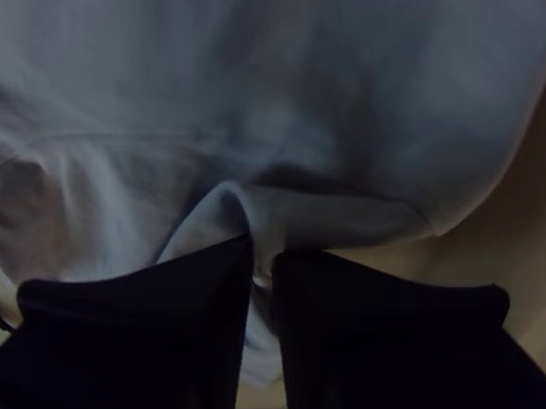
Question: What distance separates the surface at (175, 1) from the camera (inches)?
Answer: 3.1 in

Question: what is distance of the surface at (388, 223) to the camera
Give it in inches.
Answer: 4.0 in

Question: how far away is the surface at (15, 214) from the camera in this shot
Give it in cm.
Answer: 12.5 cm

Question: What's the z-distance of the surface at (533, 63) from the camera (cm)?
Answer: 7.1 cm

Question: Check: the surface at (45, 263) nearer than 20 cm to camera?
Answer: Yes

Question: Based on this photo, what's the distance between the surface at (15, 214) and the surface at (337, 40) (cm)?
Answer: 16.1 cm

